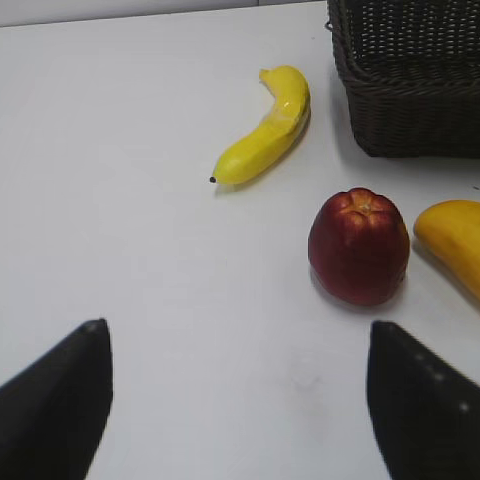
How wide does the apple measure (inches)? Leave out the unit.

2.7

